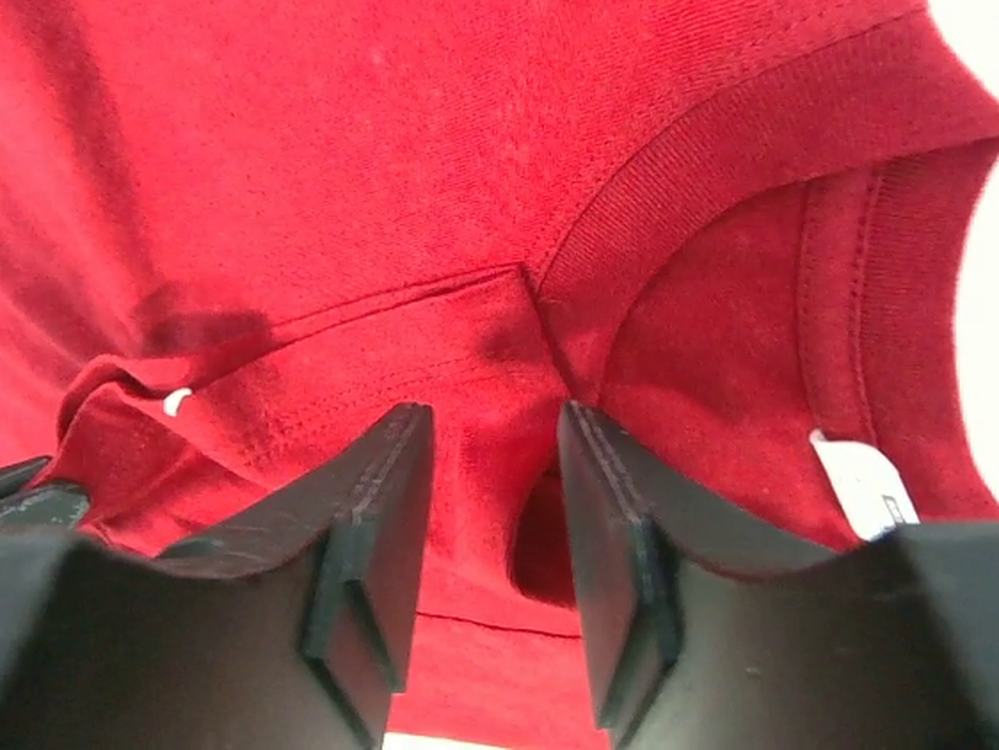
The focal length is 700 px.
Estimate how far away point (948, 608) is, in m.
0.030
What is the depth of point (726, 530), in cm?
7.7
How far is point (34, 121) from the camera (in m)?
0.176
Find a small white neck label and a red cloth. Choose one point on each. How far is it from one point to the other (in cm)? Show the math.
Small white neck label: at (866, 482), depth ≈ 14.3 cm
Red cloth: at (310, 162), depth ≈ 15.6 cm
Difference in the image plane ≈ 13.6 cm
Depth difference = 15.6 - 14.3 = 1.3 cm
Straight-line distance = √(difference in the image plane² + depth difference²) = √(13.6² + 1.3²) = 13.7 cm
